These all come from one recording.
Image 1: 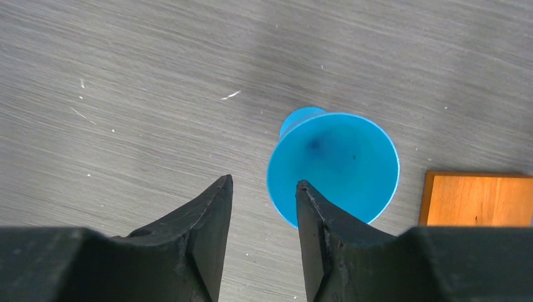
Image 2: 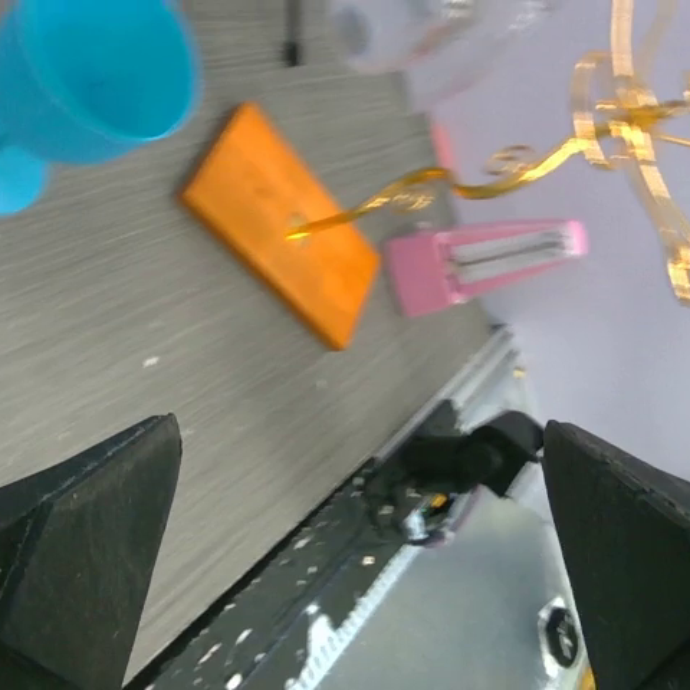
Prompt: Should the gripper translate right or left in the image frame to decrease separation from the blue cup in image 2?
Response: Left

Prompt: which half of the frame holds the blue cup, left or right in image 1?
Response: Right

